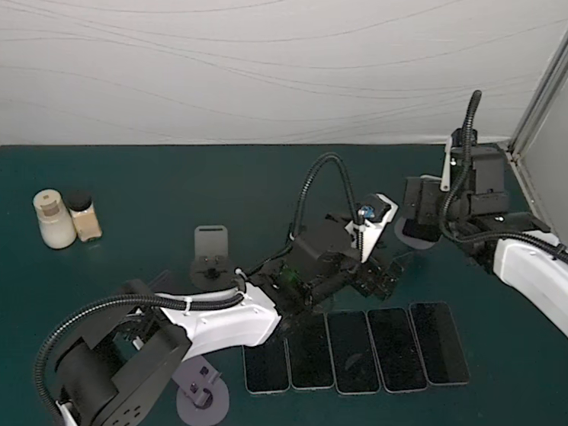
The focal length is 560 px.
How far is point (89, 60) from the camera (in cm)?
108.8
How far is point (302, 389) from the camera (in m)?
0.893
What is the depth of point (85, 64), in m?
1.093
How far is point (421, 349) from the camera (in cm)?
93.2
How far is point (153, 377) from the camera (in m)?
0.497
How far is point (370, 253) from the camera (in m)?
0.771
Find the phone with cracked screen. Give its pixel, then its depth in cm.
(393, 332), 95.3 cm
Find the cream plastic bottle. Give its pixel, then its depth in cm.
(58, 230), 105.3 cm
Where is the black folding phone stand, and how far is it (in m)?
(304, 245), 0.685 m
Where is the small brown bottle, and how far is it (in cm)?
(82, 209), 101.6 cm
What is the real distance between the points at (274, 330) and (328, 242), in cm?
12.6
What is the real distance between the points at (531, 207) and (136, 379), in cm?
96.2
